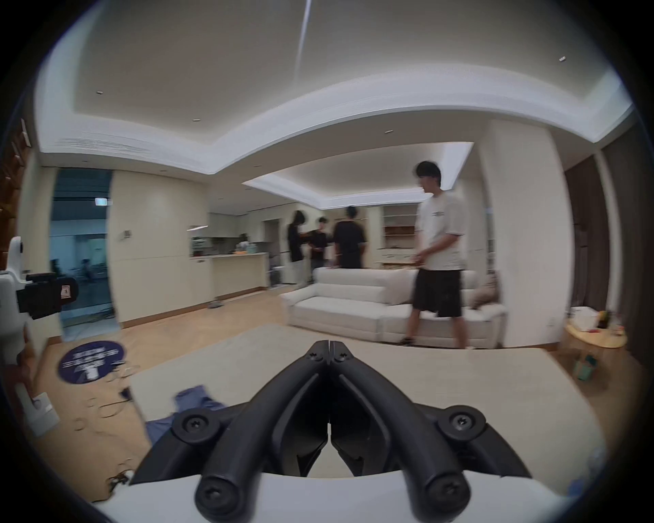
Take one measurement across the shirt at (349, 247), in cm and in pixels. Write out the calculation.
Actual size: about 71.0 cm
Edge pixels: (349, 220), (349, 268)
Size in the image = 268 - 220 = 48 px
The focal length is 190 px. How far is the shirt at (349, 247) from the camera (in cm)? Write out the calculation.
Depth = focal length * actual size / size in the image = 190 * 71.0 / 48 = 281.0 cm
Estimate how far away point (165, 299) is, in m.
2.459
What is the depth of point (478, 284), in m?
1.947
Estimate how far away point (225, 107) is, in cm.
155.7
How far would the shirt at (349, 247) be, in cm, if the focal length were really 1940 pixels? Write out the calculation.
Depth = focal length * actual size / size in the image = 1940 * 71.0 / 48 = 2869.6 cm
